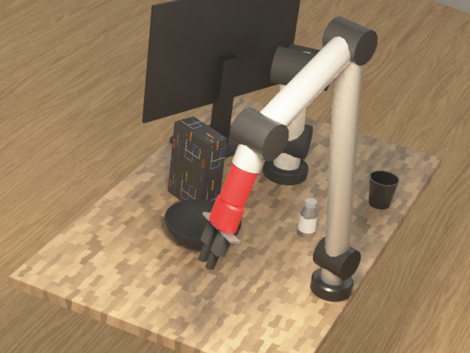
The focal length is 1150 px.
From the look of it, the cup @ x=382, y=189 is 3.07 meters from the camera.
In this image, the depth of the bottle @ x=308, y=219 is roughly 2.91 meters.
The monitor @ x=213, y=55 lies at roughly 3.15 meters from the camera.
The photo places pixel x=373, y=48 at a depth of 2.35 meters.
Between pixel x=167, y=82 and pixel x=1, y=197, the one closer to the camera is pixel x=167, y=82.
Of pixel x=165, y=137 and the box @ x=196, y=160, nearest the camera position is the box @ x=196, y=160.
